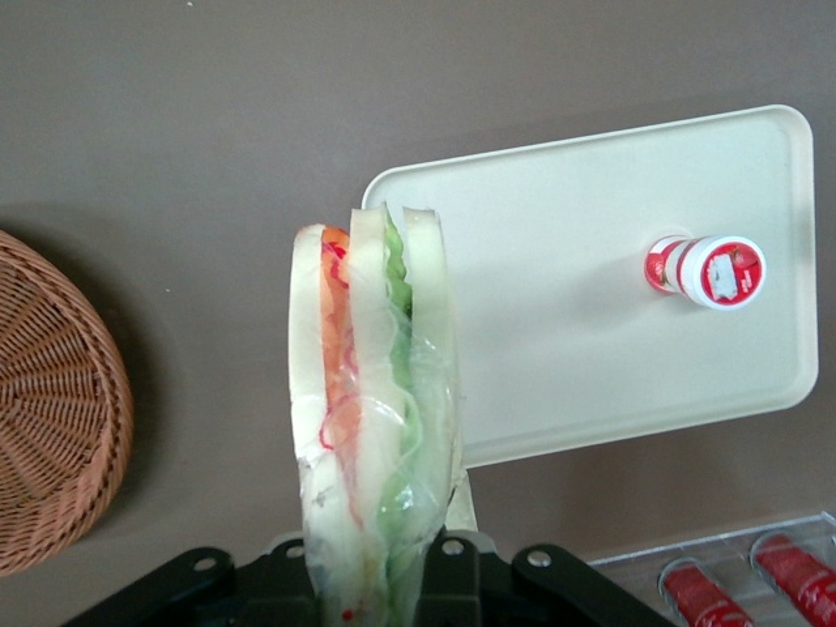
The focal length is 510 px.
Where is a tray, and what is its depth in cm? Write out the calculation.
Pixel: (562, 288)
Edges: (582, 138), (632, 437)
Apparent span = √((632 - 582)² + (437 - 138)²) = 303 px
Physical span ≈ 26.5 cm
Depth = focal length · physical span / apparent span = 510 · 26.5 / 303 = 44.6 cm
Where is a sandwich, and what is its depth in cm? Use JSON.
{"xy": [372, 405], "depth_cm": 12.0}
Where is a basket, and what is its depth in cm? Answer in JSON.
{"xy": [52, 418], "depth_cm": 42.1}
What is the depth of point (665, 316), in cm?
44.0
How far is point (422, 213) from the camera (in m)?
0.163
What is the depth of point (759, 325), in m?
0.446
